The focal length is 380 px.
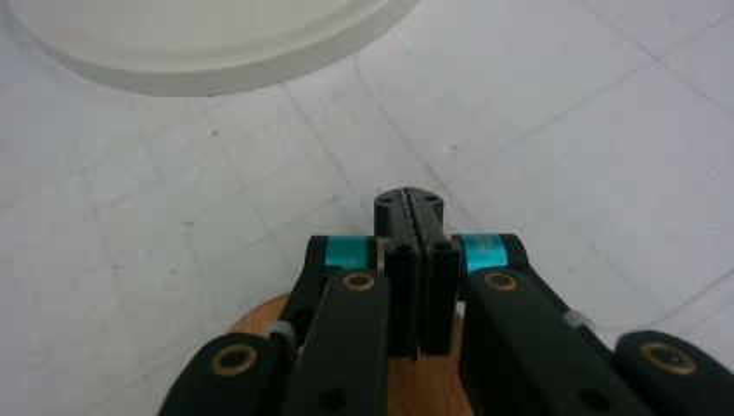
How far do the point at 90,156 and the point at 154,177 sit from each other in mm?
28

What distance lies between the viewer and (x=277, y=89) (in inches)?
5.68

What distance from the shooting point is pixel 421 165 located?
4.98 inches

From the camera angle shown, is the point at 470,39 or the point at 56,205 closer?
the point at 56,205

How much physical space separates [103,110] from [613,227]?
185 mm

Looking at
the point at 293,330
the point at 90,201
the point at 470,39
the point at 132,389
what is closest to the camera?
the point at 293,330

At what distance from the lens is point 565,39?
0.482 feet

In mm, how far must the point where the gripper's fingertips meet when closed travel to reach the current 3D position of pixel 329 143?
42

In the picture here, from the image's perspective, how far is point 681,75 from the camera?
136mm

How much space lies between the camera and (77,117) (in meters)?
0.144

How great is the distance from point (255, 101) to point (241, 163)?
0.091 ft

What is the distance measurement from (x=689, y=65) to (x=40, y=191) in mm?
238

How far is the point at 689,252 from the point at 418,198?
3.35 inches

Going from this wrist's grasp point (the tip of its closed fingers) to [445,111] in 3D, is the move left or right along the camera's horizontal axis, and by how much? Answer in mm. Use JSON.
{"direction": "right", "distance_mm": 20}

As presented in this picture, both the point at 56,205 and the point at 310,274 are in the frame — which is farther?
the point at 56,205

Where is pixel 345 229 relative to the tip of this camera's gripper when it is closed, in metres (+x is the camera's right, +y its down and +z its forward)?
(-0.016, 0.000, 0.006)

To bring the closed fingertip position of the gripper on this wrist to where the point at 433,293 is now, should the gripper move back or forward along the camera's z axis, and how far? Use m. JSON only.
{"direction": "back", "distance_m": 0.040}

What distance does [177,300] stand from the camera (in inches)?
4.39

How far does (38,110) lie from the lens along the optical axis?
147 mm

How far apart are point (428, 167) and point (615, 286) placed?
0.065 metres

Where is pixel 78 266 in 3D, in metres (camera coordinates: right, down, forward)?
(-0.091, 0.019, 0.118)

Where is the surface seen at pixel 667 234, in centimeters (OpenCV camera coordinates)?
(9.0, 0.8, 11.2)

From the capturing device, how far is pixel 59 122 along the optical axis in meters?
0.143

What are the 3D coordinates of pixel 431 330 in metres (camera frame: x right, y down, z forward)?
(0.013, 0.024, 0.074)

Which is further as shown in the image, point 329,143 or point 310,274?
point 329,143

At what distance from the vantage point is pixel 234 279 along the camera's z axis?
0.372 ft

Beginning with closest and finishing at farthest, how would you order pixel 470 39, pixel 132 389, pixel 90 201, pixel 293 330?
pixel 293 330, pixel 132 389, pixel 90 201, pixel 470 39
